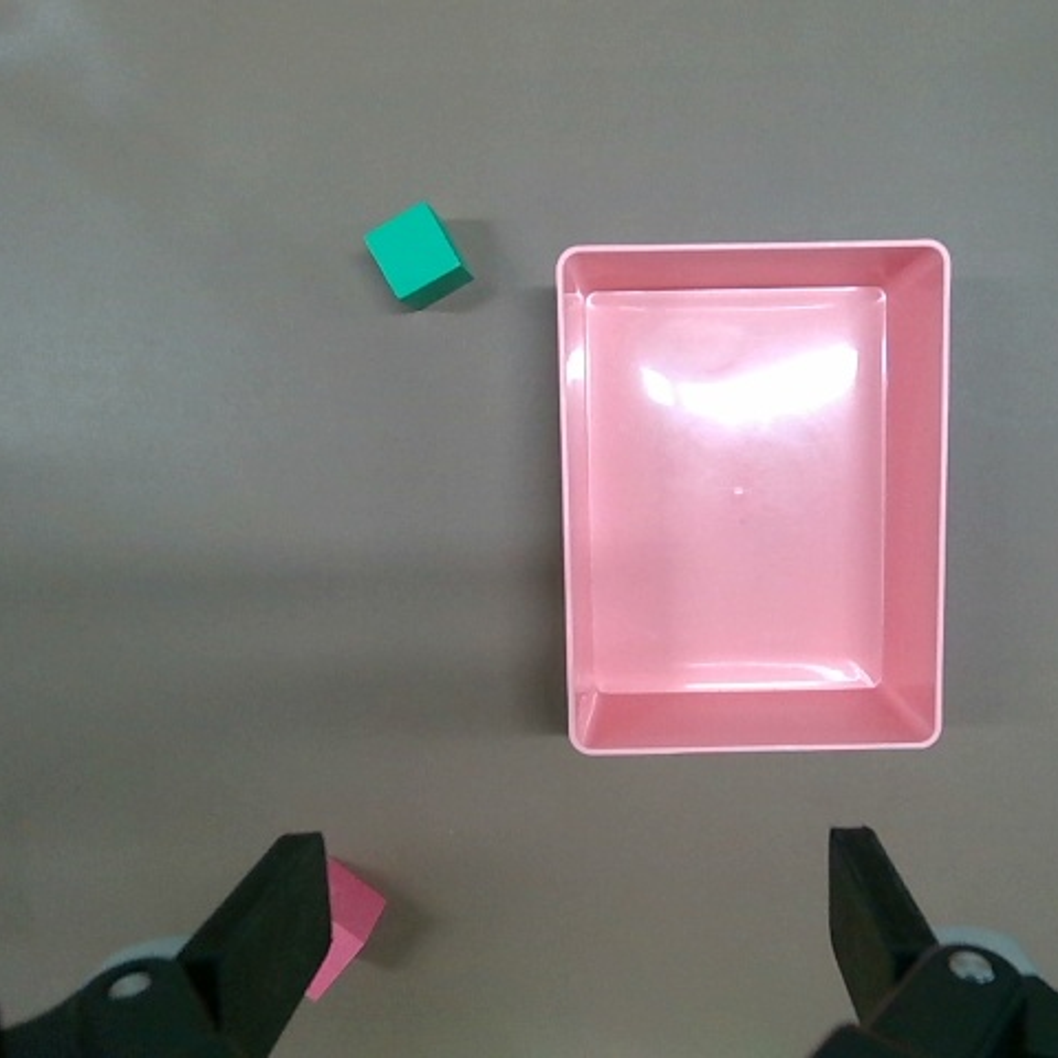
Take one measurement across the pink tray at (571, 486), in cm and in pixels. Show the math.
Physical size ≈ 32.5 cm
Edge pixels: (752, 246), (759, 750)
Size in the image = √((759 − 752)² + (750 − 246)²) = 504 px
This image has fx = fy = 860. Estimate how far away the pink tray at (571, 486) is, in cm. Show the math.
Depth = focal length × physical size / size in the image = 860 × 32.5 / 504 = 55.5 cm
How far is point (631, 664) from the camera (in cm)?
64.5
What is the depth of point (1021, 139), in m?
0.600
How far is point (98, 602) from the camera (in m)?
0.645
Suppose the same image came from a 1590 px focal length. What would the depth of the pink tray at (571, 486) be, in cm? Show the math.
Depth = focal length × physical size / size in the image = 1590 × 32.5 / 504 = 102.5 cm
